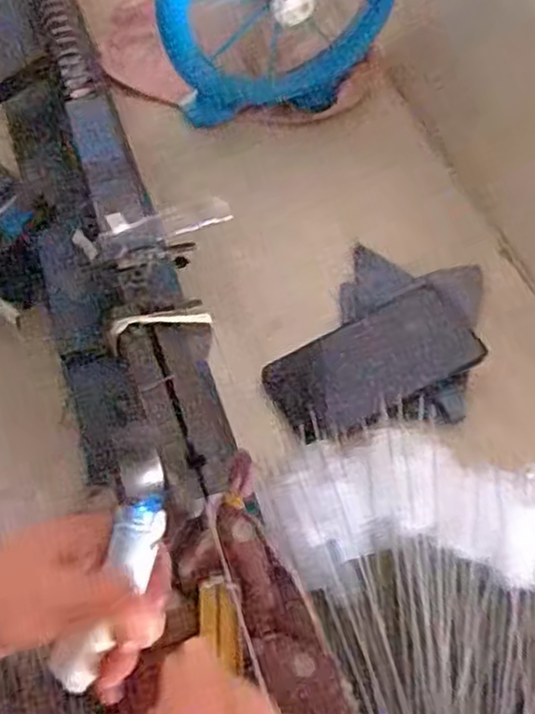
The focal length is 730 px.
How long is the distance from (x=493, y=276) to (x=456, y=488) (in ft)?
0.951

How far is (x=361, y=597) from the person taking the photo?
1.487ft

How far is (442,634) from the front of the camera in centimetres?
43.9

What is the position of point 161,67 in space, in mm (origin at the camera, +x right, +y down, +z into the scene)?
(-115, -311, 734)

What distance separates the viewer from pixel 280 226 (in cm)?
67.5

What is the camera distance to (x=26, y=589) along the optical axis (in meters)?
0.350

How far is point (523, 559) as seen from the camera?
1.367 ft

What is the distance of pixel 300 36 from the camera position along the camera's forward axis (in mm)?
773

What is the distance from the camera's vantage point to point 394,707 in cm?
45.1

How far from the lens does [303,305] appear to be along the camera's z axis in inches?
24.72

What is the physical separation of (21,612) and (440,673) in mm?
230

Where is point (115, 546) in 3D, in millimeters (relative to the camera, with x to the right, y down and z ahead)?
(-79, 91, 373)

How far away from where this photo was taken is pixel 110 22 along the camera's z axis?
783 millimetres

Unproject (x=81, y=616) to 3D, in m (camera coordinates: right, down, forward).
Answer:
(-0.090, 0.118, 0.354)
